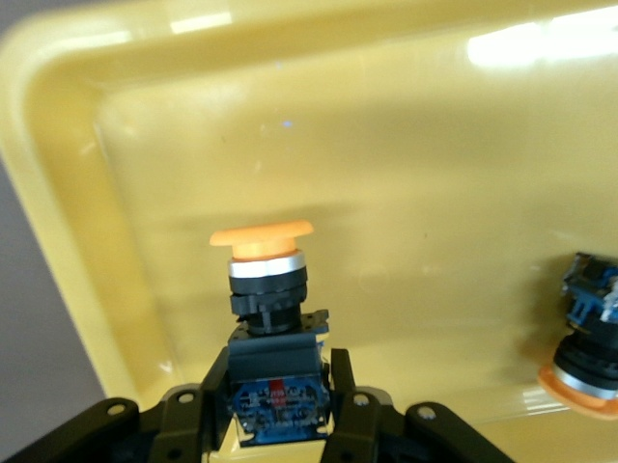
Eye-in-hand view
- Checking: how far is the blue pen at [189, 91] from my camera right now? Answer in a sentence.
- I don't see the blue pen anywhere in the frame.
